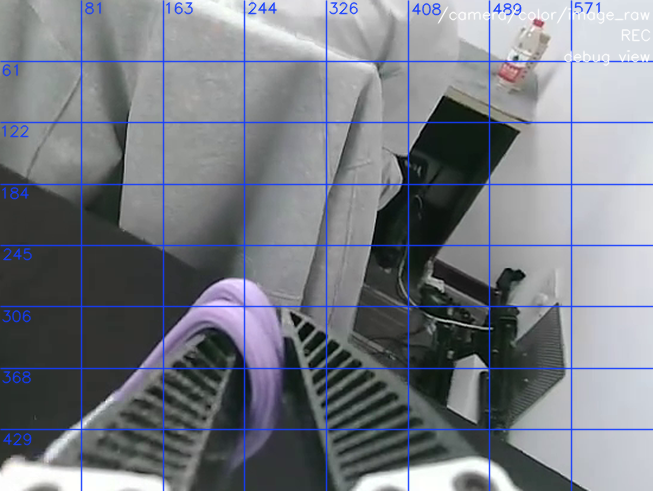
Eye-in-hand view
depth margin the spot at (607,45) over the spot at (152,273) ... 105.0 cm.
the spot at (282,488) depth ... 44.2 cm.
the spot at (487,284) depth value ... 195.6 cm.
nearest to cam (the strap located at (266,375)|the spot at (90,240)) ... The strap located at (266,375).
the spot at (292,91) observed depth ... 62.8 cm.
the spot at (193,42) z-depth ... 60.3 cm.
